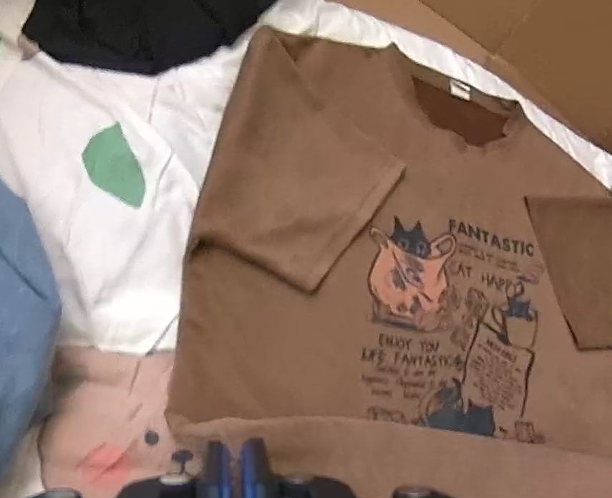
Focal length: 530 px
Input: Checking: how far is the spot at <201, 413> from my camera right now?
[A] 39 cm [B] 68 cm
Output: A
Input: Which has the larger depth value, the brown T-shirt near <379, 327> or the spot at <611, 122>?
[A] the brown T-shirt near <379, 327> [B] the spot at <611, 122>
Output: B
Input: Distance of the spot at <23, 422> from the lens?
[A] 43 cm [B] 29 cm
Output: B
Input: So how far away from us is the spot at <46, 476> in this picture?
[A] 32 cm [B] 153 cm [C] 333 cm [D] 71 cm
Output: A
Input: the depth at the spot at <437, 8>?
[A] 16 cm [B] 76 cm [C] 7 cm [D] 35 cm
Output: B
Input: Compute the depth of the spot at <534, 435> in camera coordinates.
[A] 31 cm [B] 50 cm [C] 79 cm [D] 20 cm
Output: B
Input: distance from camera to the spot at <313, 47>?
[A] 199 cm [B] 56 cm [C] 30 cm [D] 106 cm
Output: B
